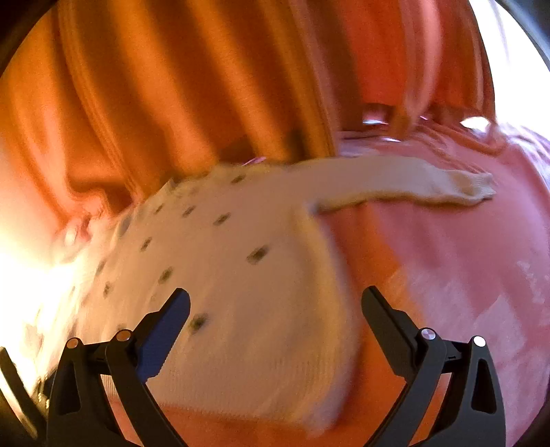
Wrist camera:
Which has the lower depth value, the point at <130, 118> or the point at <246, 294>? Answer: The point at <246, 294>
Quick one: how much further out is the point at <442, 211> than the point at <296, 358> in metres? A rough figure will do. Answer: ~0.07 m
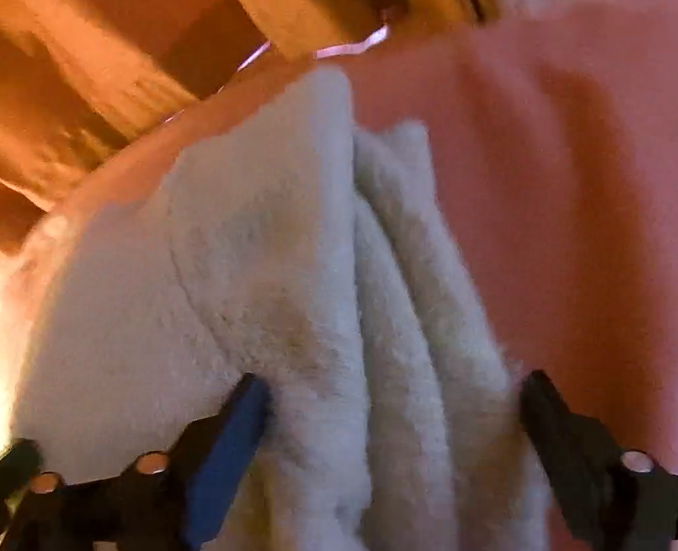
Which has the lower depth value, the point at <337, 47> or the point at <510, 429>? Answer: The point at <510, 429>
Quick one: how much further out is the point at <209, 294> than the point at <308, 498> in metres? A rough figure will do. Answer: ~0.04 m
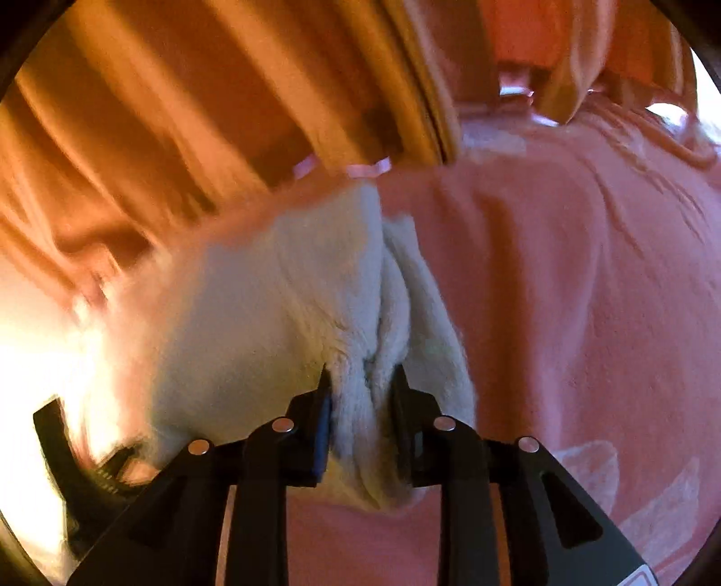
Which has the lower depth value, the point at <212, 222> or the point at <347, 160>? Answer: The point at <347, 160>
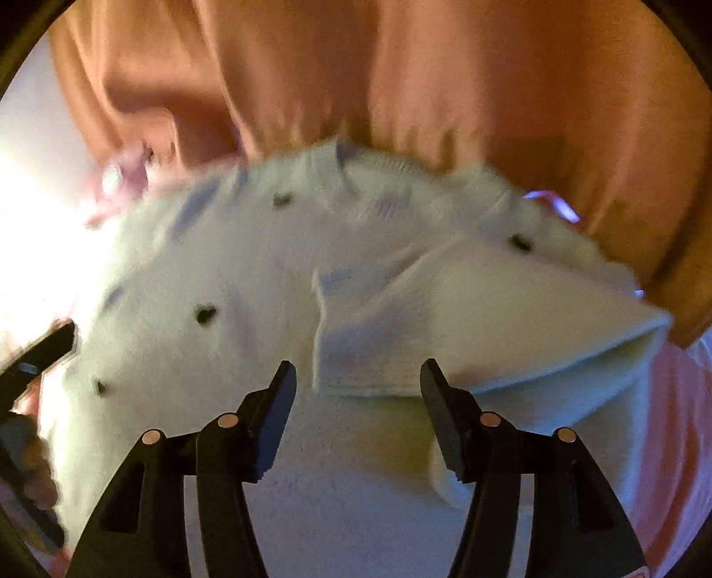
Which has the lower depth value, the point at <312, 166> or the point at <259, 439>? Answer: The point at <259, 439>
